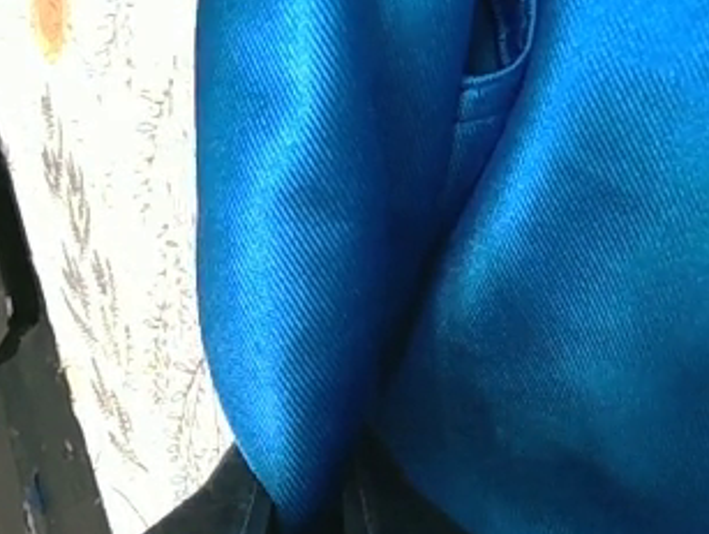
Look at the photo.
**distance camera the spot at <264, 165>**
About 10.6 cm.

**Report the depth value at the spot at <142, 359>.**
About 22.0 cm.

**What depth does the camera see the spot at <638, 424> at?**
About 10.9 cm.

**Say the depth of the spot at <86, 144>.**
About 23.1 cm.

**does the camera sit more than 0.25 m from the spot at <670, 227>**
No.

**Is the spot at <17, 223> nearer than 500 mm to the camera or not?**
Yes.

